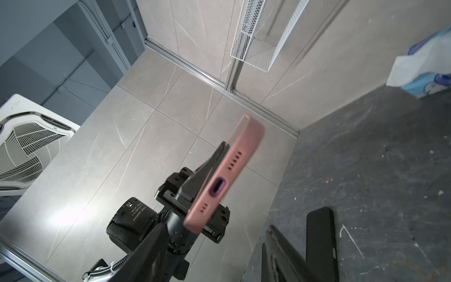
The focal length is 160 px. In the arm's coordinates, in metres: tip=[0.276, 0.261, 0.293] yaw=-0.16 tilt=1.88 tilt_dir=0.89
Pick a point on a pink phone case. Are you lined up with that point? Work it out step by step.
Pink phone case: at (209, 198)
Spot straight below the gripper: below the picture
Offset right in the picture ≈ 0.017 m
Offset up in the picture ≈ -0.016 m (as if seen from straight overhead; perspective puts the point's pixel above the landing spot)
Picture right, in the arm's axes = (cos(yaw), sin(yaw)) = (cos(-0.16), sin(-0.16)) = (0.987, -0.159)
Picture up, in the arm's axes = (-sin(yaw), cos(yaw)) = (0.159, 0.987)
Move = offset right × picture right + offset up × picture up = 0.017 × (0.987, -0.159) + (-0.016) × (0.159, 0.987) = (0.014, -0.018) m
Goal = tip + move = (0.276, 0.261) + (0.014, -0.018) = (0.290, 0.243) m
Length of the move = √(0.014² + (-0.018)²) = 0.023 m
Lined up (within 0.02 m)? 0.023 ≥ 0.02, so no
